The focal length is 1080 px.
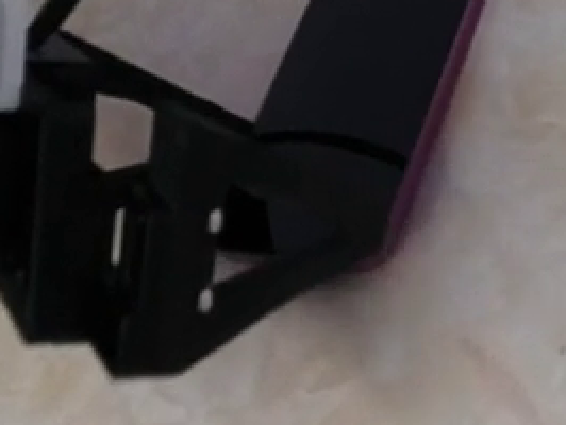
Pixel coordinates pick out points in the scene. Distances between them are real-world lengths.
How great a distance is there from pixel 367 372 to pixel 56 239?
104 millimetres

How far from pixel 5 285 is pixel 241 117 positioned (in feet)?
0.463

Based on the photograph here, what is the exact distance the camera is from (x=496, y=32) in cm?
36.2

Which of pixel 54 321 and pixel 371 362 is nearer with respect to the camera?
pixel 54 321

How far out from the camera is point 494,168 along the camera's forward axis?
332mm

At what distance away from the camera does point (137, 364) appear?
26.5 centimetres

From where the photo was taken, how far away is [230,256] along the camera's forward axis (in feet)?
1.142

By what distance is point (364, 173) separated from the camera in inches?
13.64

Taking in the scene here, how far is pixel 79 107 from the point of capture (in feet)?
0.868

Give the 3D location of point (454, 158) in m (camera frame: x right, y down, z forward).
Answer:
(0.054, -0.017, 0.343)

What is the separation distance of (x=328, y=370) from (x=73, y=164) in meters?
0.107

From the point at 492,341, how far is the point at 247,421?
0.266ft

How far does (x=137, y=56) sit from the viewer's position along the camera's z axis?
46.8 cm

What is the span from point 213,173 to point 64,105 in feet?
0.132

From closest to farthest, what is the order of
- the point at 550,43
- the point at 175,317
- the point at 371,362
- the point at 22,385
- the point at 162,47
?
the point at 175,317 → the point at 371,362 → the point at 550,43 → the point at 22,385 → the point at 162,47

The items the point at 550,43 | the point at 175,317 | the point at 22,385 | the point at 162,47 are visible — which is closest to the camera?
the point at 175,317

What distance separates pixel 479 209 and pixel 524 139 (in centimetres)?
2.7

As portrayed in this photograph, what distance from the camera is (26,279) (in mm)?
280

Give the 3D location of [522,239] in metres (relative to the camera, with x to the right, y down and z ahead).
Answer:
(0.070, 0.008, 0.312)

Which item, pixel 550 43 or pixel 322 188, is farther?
pixel 550 43

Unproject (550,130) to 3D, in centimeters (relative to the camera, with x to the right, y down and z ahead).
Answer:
(8.2, -2.5, 32.8)

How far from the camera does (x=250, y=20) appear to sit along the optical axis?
438 millimetres

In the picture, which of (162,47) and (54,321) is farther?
(162,47)
